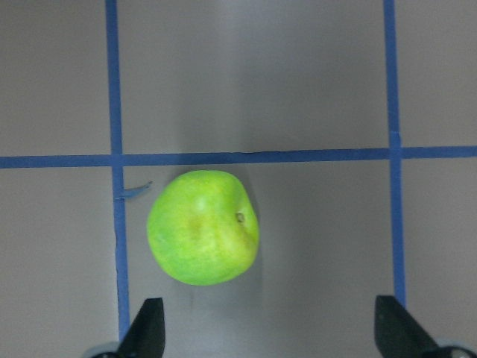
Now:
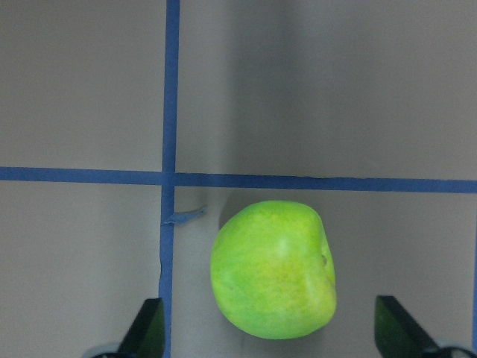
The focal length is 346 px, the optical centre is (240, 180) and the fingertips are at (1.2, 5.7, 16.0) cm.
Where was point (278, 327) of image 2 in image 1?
[199, 271]
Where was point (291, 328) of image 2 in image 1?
[210, 272]
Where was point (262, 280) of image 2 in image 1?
[181, 231]
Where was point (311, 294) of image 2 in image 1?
[222, 241]
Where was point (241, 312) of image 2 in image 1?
[169, 260]
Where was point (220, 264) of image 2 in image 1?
[152, 223]
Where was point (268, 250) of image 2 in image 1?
[186, 206]
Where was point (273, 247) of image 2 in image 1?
[189, 203]
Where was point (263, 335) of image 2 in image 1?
[192, 282]
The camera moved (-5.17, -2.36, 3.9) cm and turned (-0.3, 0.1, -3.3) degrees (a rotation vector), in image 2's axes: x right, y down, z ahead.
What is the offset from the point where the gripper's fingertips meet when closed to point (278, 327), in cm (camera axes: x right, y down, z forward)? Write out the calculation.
In image 1: (199, 271)
Lens distortion: small
Without the rotation = (199, 271) rotated by (0.3, -0.1, 3.3) degrees = (193, 267)
Parallax in x = 193 − 278 = -85 px
Pixels from centre = 193 − 240 = -47 px
Depth = (focal length × move right − pixels from centre × move ahead) ÷ parallax = (346 × (-5.17) − (-47) × 3.9) ÷ (-85) = (-1788.82 − (-183.3)) ÷ (-85) = -1605.52 ÷ (-85) = 18.9 cm
Right of the camera = (x − centre x) × depth ÷ focal length = (278 − 240) × 18.9 ÷ 346 = 2.1 cm
Down from the camera = (y − centre y) × depth ÷ focal length = (327 − 180) × 18.9 ÷ 346 = 8.0 cm
From the fingertips = (right, down, depth) − fingertips = (2.1, 8.0, 18.9) − (1.2, 5.7, 16.0) = (0.9, 2.3, 2.9) cm
Would closing now pinch that exact spot? no
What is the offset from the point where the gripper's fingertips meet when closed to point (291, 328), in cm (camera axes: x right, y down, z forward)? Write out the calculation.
In image 1: (210, 272)
Lens distortion: small
Without the rotation = (210, 272) rotated by (0.3, -0.1, 3.3) degrees = (204, 268)
Parallax in x = 204 − 291 = -87 px
Pixels from centre = 204 − 240 = -36 px
Depth = (focal length × move right − pixels from centre × move ahead) ÷ parallax = (346 × (-5.17) − (-36) × 3.9) ÷ (-87) = (-1788.82 − (-140.4)) ÷ (-87) = -1648.42 ÷ (-87) = 18.9 cm
Right of the camera = (x − centre x) × depth ÷ focal length = (291 − 240) × 18.9 ÷ 346 = 2.8 cm
Down from the camera = (y − centre y) × depth ÷ focal length = (328 − 180) × 18.9 ÷ 346 = 8.1 cm
From the fingertips = (right, down, depth) − fingertips = (2.8, 8.1, 18.9) − (1.2, 5.7, 16.0) = (1.6, 2.4, 2.9) cm
Would closing now pinch that exact spot? no
